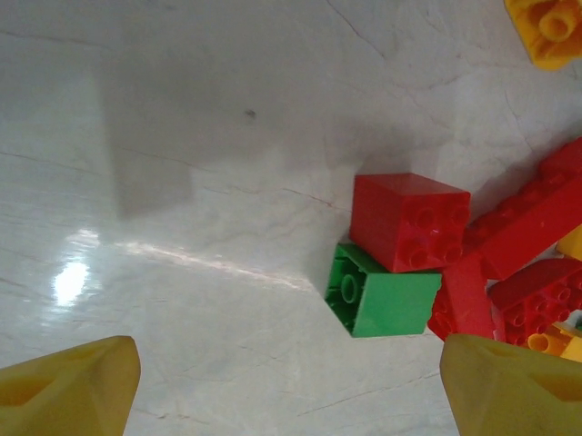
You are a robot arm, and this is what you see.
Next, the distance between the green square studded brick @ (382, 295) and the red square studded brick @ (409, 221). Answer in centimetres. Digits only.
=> 3.6
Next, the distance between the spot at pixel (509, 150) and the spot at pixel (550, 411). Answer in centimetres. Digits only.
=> 16.4
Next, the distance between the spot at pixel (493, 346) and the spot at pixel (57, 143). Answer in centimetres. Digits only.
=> 14.6
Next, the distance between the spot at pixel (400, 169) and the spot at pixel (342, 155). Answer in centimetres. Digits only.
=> 3.2
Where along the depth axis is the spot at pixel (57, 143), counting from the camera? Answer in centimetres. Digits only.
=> 12.4
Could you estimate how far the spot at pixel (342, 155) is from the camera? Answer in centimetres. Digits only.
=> 15.9
